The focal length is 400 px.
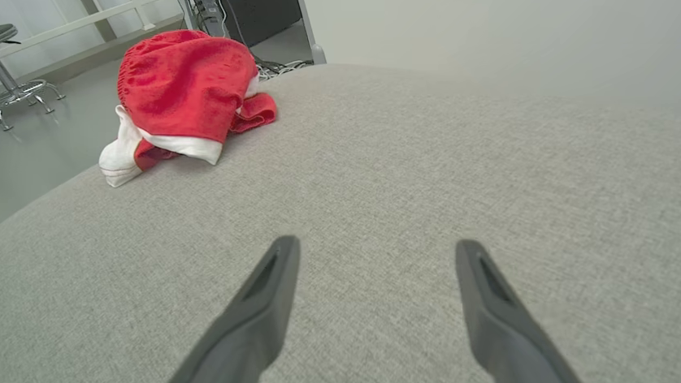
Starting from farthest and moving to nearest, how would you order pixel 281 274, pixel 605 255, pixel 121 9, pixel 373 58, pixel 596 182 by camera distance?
pixel 121 9
pixel 373 58
pixel 596 182
pixel 605 255
pixel 281 274

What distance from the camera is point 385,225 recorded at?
229mm

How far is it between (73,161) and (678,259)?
2.013m

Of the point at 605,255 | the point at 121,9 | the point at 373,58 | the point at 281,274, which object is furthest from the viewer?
the point at 121,9

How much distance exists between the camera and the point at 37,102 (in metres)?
2.695

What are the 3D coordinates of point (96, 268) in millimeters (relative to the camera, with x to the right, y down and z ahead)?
(-165, 53, 279)

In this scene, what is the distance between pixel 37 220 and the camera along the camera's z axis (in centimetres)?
37.8

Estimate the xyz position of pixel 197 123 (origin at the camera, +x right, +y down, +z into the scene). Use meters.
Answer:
(-0.115, -0.054, 0.338)

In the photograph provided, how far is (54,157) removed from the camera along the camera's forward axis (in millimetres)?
1838

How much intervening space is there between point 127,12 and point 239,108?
3309 millimetres

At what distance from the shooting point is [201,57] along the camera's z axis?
0.366 meters

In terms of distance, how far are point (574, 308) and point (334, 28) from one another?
36.66 inches

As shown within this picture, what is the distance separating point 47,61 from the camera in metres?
2.953

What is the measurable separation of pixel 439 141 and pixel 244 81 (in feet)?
0.642

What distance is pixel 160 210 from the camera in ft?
1.031

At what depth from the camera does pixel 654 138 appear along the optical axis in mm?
246

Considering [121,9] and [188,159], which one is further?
[121,9]

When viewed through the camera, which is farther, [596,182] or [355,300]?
[596,182]

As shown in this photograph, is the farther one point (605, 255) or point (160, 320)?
point (160, 320)

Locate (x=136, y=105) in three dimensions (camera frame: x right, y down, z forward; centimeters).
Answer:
(-15.6, -6.6, 32.7)

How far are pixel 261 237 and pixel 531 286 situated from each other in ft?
0.520

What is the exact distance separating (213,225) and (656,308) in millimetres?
253

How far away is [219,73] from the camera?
1.207 feet
